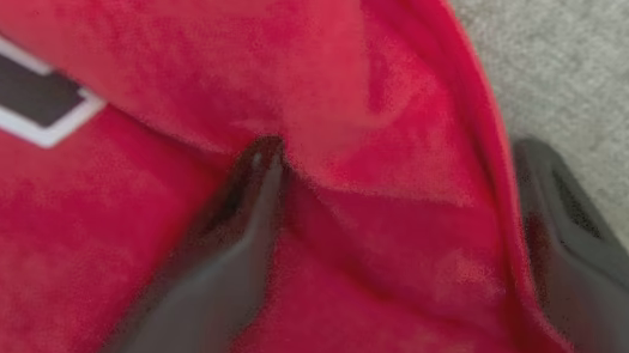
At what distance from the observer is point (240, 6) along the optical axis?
7.4 centimetres

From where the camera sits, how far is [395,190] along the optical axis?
84mm

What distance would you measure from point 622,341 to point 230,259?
4.9 centimetres

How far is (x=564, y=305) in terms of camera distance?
78mm

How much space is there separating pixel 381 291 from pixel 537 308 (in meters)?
0.024

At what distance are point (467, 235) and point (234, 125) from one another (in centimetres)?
3.8

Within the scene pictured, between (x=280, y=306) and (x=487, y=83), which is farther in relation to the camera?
(x=280, y=306)

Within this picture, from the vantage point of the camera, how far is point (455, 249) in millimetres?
87

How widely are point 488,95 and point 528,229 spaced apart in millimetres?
22

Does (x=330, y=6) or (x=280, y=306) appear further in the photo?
(x=280, y=306)

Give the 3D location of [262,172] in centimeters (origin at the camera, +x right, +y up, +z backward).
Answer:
(-0.7, 0.1, -8.8)

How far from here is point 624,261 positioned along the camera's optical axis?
0.074m

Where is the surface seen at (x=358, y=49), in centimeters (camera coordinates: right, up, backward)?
(0.6, 1.6, -7.5)

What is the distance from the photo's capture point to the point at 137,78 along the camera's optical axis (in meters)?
0.082

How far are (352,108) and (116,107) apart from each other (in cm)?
3.4

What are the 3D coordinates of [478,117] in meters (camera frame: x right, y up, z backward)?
(0.023, 0.008, -0.079)

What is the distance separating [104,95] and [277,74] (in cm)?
2.5

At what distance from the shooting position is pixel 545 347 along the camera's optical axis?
0.093 m

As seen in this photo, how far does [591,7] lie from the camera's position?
0.242ft

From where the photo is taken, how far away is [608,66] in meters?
0.077

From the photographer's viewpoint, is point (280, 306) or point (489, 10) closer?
point (489, 10)
